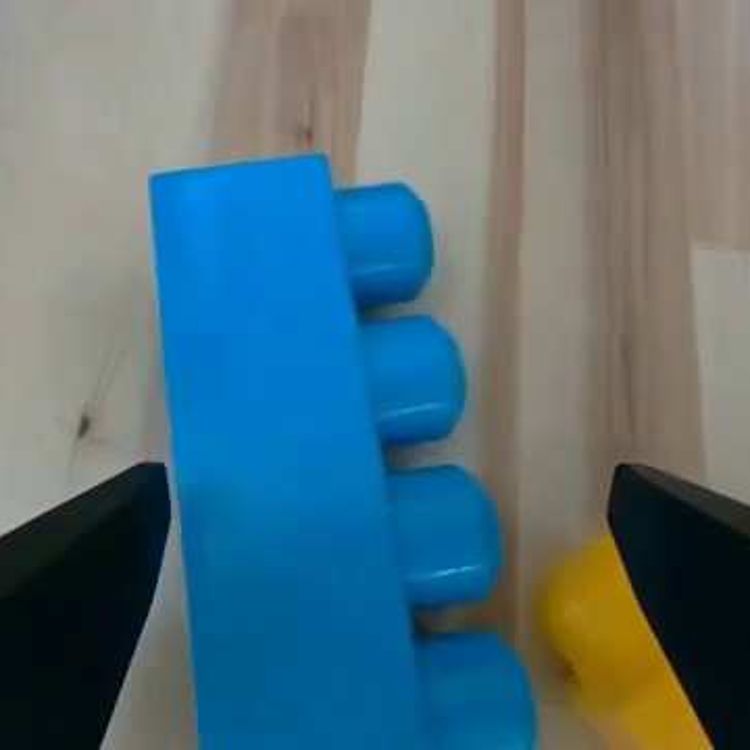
<question>teleop check: sideways distance from claw to the blue studded block at column 313, row 459? Report lengths in centimeters. Count right as positive.</question>
<answer>-1.4</answer>
